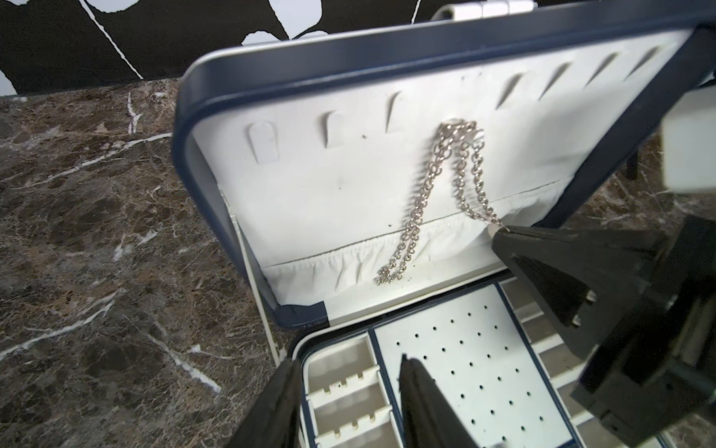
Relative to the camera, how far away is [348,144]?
10.9cm

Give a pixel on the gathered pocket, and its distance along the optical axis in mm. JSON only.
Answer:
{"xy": [326, 265], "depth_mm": 170}

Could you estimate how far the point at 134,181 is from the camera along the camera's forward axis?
0.30 meters

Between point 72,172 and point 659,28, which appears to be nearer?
point 659,28

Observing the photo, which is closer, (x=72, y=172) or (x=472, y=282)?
(x=472, y=282)

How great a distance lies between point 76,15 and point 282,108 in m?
0.43

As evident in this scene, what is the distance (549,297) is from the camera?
161 millimetres

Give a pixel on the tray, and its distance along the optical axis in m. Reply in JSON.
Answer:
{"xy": [469, 360], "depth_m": 0.194}

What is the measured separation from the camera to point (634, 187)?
366 millimetres

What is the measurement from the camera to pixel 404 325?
0.655 ft

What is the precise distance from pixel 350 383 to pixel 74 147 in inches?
16.05

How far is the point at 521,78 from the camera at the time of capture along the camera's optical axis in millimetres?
110

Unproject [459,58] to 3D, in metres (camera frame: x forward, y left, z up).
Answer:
(0.088, -0.033, 0.051)

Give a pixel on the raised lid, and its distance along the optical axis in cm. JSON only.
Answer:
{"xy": [347, 64], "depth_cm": 8.0}

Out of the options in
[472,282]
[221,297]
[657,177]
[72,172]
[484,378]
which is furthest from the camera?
[657,177]

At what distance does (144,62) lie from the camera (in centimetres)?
36.7

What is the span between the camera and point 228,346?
0.24 meters

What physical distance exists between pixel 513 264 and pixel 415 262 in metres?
0.07

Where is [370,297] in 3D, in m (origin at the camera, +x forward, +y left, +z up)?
(0.208, -0.010, -0.054)
